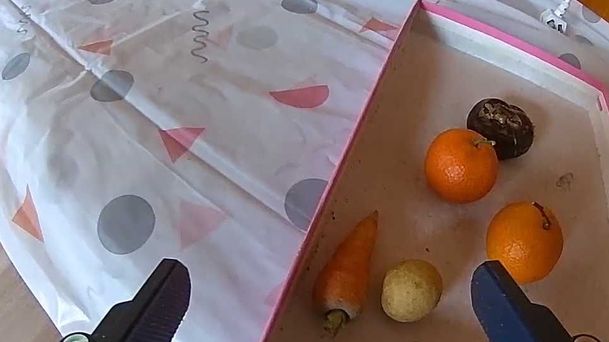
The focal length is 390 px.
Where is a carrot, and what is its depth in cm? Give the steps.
Position in the image: (338, 293)
Opposite edges: (325, 263), (368, 277)
Size in the image = sqrt((368 - 325)**2 + (277 - 263)**2) = 45 px
Physical size ~ 1.8 cm
Distance = focal length * physical size / size in the image = 390 * 1.8 / 45 = 15.6 cm
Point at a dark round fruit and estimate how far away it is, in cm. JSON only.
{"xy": [498, 121], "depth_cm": 22.4}
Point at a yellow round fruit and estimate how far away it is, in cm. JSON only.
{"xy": [411, 288], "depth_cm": 14.7}
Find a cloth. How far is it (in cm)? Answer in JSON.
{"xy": [111, 61], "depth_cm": 23.7}
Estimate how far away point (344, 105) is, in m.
0.245
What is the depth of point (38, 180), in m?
0.178
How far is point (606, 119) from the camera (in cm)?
26.3
